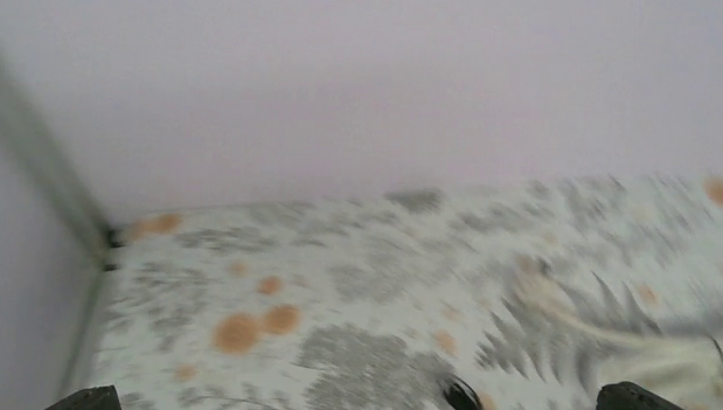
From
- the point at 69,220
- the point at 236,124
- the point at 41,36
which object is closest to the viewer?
the point at 41,36

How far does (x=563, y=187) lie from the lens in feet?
1.734

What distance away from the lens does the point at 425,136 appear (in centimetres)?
48.0

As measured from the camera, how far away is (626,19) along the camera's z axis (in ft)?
1.311

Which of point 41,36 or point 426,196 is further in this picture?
point 426,196

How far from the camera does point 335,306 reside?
446 millimetres

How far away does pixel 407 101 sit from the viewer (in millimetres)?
449

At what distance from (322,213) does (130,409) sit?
0.250 meters

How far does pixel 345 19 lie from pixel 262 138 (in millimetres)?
140

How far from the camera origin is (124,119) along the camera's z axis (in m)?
0.445

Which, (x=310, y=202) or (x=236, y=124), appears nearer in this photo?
(x=236, y=124)

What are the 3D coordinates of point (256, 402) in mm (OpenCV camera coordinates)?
(-83, 156, 389)

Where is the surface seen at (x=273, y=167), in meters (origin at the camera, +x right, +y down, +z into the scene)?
(-0.087, -0.037, 0.501)

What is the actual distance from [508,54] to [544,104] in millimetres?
68

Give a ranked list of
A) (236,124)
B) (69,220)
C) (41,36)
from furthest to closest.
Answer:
(69,220), (236,124), (41,36)

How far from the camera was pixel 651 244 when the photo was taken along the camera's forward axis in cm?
47.4

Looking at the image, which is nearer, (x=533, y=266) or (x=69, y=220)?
(x=533, y=266)

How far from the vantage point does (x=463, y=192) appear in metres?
0.532

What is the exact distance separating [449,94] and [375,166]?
0.343 ft

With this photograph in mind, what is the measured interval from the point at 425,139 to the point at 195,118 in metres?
0.211

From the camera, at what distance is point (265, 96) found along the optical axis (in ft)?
1.430

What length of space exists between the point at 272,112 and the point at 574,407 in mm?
342

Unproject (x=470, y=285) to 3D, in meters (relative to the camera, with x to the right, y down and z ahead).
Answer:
(0.097, 0.072, 0.453)
